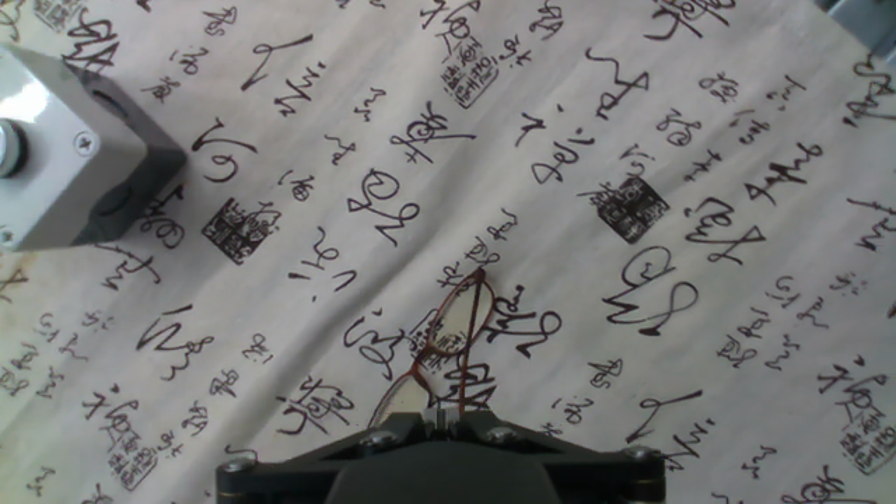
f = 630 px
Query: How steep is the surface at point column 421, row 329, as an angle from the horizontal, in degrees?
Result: 0
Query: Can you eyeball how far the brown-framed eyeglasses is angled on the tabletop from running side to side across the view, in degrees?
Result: 58
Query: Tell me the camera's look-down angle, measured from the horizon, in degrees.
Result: 83
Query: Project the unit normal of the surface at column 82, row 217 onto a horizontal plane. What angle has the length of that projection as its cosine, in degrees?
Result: 1
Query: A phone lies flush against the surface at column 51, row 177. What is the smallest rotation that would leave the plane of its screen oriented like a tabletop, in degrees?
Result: 1
